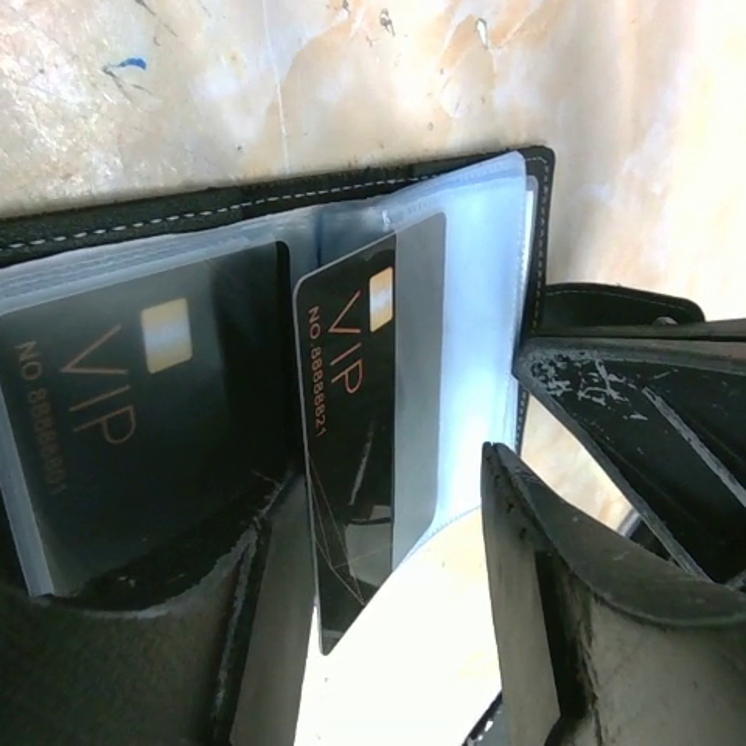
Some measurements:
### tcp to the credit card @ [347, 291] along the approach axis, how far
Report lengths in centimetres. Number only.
0.7

